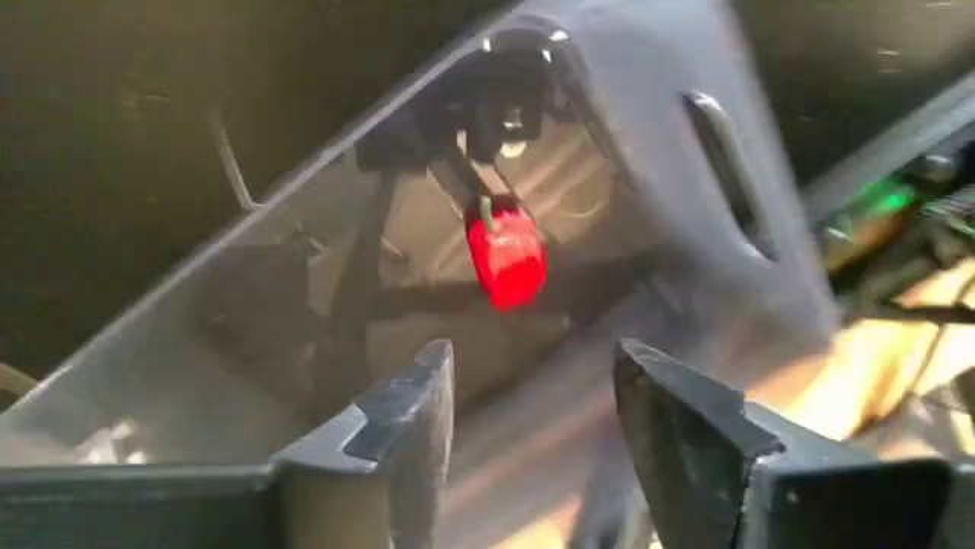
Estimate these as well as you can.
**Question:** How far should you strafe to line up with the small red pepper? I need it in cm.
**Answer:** Left by 0.9cm

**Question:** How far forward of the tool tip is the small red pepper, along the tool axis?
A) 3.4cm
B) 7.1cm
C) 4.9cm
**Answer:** B)

